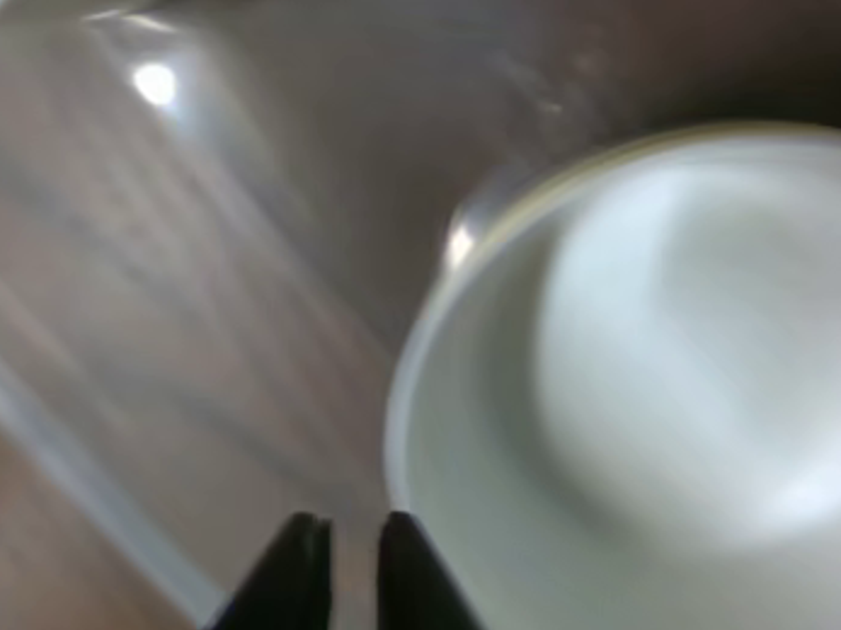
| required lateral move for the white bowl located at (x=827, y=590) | Right. |
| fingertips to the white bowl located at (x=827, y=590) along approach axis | 6 centimeters. |
